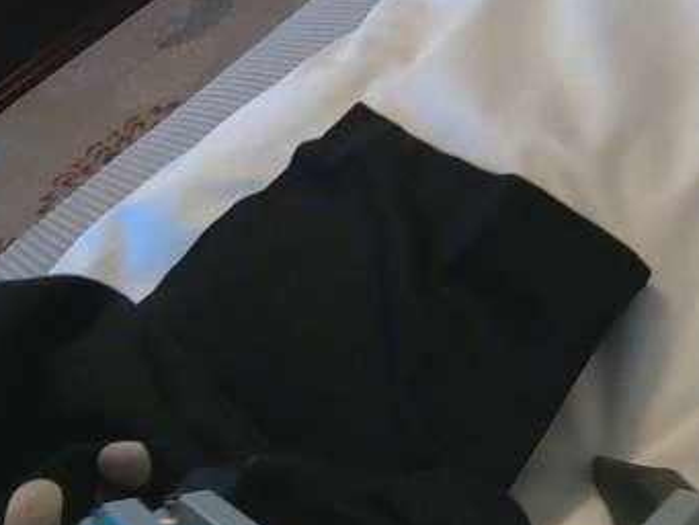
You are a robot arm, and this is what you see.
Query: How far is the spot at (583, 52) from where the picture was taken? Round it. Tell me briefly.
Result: The z-distance from the camera to the spot at (583, 52) is 31cm.
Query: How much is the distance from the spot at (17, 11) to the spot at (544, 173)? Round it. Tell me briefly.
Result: Going straight from the spot at (17, 11) to the spot at (544, 173) covers 283cm.
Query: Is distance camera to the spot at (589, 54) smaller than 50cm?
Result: yep
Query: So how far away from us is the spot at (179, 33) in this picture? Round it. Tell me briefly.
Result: The depth of the spot at (179, 33) is 249cm.
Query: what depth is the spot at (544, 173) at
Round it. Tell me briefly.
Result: Measured from the camera, the spot at (544, 173) is 26cm away.
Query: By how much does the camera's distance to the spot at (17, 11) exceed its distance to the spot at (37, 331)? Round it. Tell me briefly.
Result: From the viewpoint, the spot at (17, 11) is farther than the spot at (37, 331) by approximately 249cm.
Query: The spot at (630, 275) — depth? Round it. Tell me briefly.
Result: In this image, the depth of the spot at (630, 275) is roughly 21cm.
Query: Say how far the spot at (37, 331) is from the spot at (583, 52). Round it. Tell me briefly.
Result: The actual distance between the spot at (37, 331) and the spot at (583, 52) is close to 22cm.
